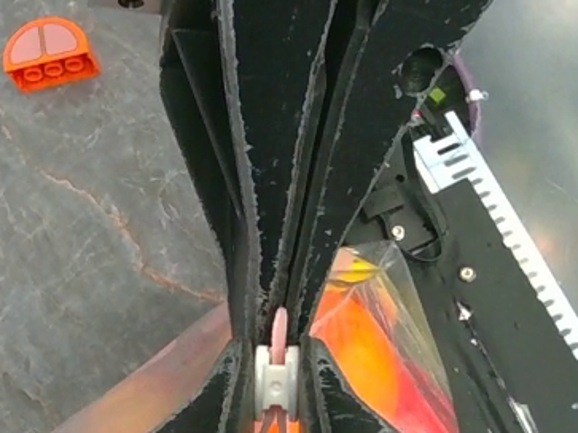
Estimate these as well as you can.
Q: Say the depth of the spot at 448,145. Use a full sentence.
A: The depth of the spot at 448,145 is 51 cm.
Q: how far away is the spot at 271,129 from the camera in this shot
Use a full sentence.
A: The spot at 271,129 has a depth from the camera of 12 cm.
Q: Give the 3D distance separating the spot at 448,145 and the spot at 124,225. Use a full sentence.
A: The straight-line distance between the spot at 448,145 and the spot at 124,225 is 24 cm.
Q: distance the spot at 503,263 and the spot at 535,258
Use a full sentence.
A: The segment joining the spot at 503,263 and the spot at 535,258 has a length of 2 cm.
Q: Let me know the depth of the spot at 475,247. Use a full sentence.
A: From the lens, the spot at 475,247 is about 47 cm away.
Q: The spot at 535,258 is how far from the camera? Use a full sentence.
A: The depth of the spot at 535,258 is 47 cm.
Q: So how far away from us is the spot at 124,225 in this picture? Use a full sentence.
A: The range from the camera to the spot at 124,225 is 50 cm.
